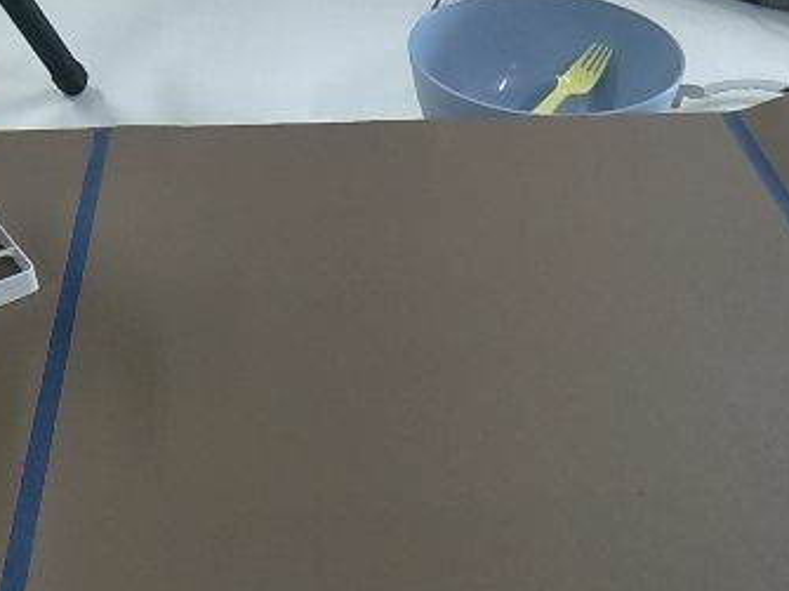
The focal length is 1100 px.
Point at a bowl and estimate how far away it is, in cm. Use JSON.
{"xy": [491, 52], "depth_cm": 83.8}
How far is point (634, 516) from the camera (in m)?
0.458
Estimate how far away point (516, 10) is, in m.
0.841
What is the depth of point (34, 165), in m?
0.641
